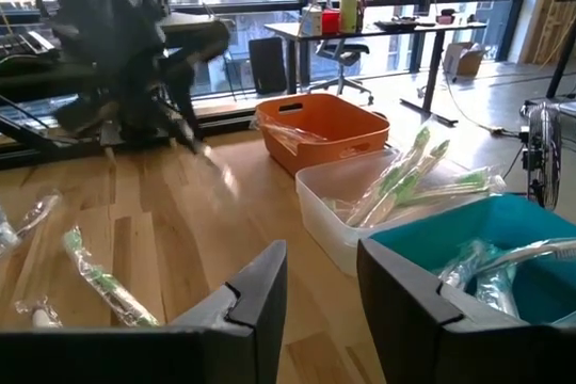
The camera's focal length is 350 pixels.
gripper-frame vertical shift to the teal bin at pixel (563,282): Down: 0.130 metres.
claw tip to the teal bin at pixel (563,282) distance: 0.313 metres.
